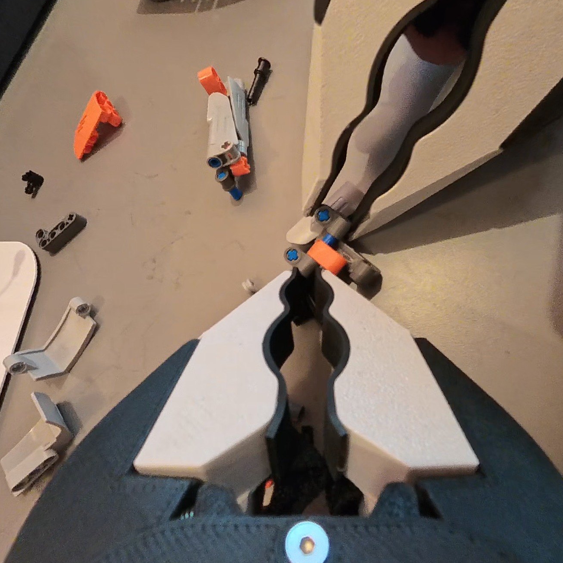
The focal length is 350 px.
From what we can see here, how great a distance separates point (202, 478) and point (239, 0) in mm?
273

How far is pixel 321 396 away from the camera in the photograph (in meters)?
0.139

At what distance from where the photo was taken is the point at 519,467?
5.7 centimetres

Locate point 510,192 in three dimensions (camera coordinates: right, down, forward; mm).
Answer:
(92, -34, 133)

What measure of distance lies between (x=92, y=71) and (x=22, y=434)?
0.809 ft

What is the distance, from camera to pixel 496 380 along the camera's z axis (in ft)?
0.378

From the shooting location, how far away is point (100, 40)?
0.933 feet

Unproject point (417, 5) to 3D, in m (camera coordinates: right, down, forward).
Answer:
(0.036, -0.070, 0.092)

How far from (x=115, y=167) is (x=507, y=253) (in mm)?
225

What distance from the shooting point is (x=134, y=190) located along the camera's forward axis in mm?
221

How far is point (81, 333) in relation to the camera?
0.652ft

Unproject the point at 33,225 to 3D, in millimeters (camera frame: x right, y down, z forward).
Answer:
(-161, -35, 249)

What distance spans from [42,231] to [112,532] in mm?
223

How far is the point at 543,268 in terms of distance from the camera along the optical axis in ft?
0.395

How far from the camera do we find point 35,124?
285 millimetres

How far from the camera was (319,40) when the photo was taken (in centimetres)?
10.5
